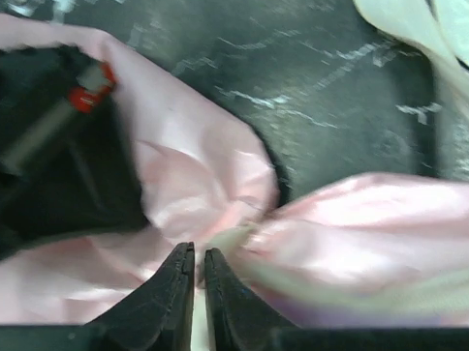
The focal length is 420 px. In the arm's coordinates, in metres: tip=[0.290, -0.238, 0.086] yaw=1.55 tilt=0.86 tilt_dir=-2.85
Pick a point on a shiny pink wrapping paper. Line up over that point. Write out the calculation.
Shiny pink wrapping paper: pixel (385, 229)
Spot straight below the gripper: (242, 230)
Gap right in the image ≈ 0.063 m
Gap up in the image ≈ 0.009 m
Image right, in the arm's axes = (cos(yaw), sin(yaw)) = (cos(1.55), sin(1.55)) = (0.021, 1.000)
Image up, in the arm's axes = (-sin(yaw), cos(yaw)) = (-1.000, 0.021)
Move = gap right × image right + gap up × image up = 0.063 × (0.021, 1.000) + 0.009 × (-1.000, 0.021) = (-0.008, 0.063) m
New position = tip + move = (0.290, -0.238) + (-0.008, 0.063) = (0.282, -0.175) m
Length of the move = √((-0.008)² + 0.063²) = 0.064 m
Lined up to begin with (within 0.02 m)? 0.064 ≥ 0.02, so no
